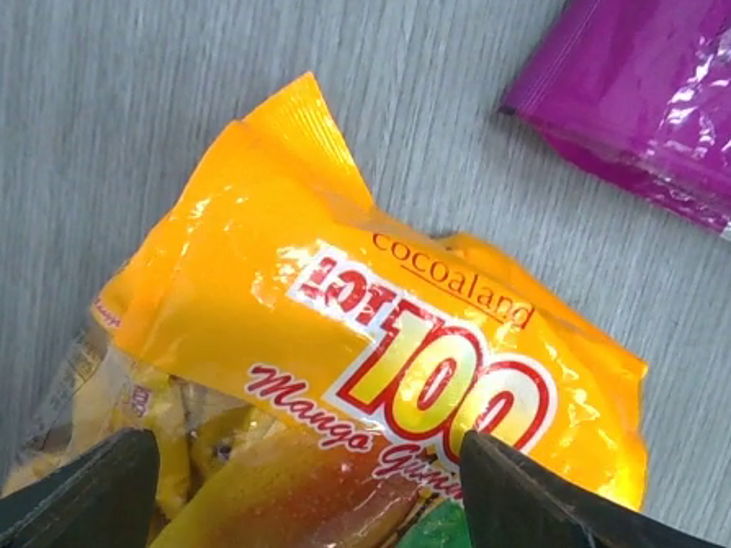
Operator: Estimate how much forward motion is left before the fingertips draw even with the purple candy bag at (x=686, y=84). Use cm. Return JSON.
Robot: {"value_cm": 5.7}
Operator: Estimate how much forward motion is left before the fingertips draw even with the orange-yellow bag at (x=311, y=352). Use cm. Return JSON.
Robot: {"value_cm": 1.0}
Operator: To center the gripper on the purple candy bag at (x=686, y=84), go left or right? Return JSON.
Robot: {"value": "right"}
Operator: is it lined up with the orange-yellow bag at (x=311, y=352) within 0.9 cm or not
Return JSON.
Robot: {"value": false}
